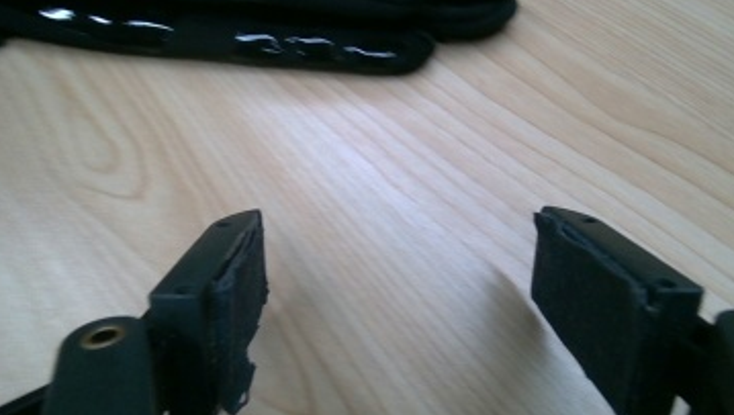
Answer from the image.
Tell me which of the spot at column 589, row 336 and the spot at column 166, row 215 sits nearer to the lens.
Looks like the spot at column 589, row 336.
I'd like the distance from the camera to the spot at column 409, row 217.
12.2 centimetres or so.
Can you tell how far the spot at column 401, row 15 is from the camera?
Its depth is about 14.6 centimetres.
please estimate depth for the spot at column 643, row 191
I'd say 12.7 centimetres.
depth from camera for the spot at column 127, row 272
Maybe 11.2 centimetres.
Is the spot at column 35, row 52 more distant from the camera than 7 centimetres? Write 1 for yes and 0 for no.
1
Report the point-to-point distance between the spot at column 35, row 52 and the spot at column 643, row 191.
It comes to 19.8 centimetres.
